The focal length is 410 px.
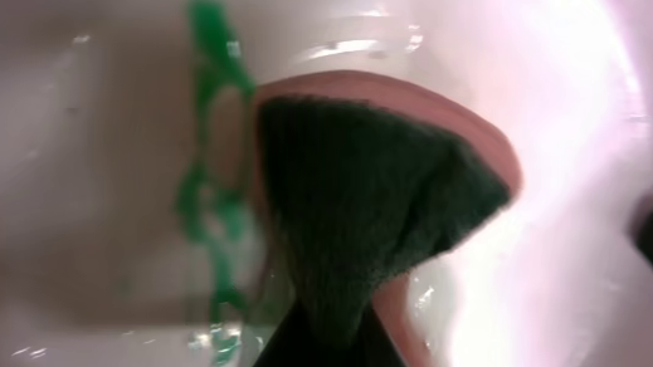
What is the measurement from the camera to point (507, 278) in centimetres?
11.5

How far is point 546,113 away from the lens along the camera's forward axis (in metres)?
0.10

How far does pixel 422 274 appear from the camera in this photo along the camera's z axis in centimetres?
10.8

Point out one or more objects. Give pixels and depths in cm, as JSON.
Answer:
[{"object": "plate", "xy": [77, 111], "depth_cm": 8.3}]

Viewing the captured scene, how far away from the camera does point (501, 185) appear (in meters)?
0.11

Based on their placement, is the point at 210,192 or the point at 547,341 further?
the point at 547,341

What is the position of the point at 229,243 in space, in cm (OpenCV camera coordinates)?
(-2.3, 1.4, 9.6)

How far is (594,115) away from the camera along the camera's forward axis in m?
0.11

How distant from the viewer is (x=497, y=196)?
0.352 ft

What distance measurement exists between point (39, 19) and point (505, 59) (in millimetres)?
101

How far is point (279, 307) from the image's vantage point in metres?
0.10

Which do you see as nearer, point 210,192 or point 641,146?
point 210,192

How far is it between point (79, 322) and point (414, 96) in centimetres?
9.4

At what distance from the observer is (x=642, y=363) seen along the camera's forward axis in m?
0.13

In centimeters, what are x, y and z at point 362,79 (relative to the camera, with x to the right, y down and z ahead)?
(0.8, -2.4, 9.3)

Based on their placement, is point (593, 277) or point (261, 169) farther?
point (593, 277)

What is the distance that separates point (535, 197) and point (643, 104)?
0.134 ft

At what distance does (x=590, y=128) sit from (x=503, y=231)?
37mm
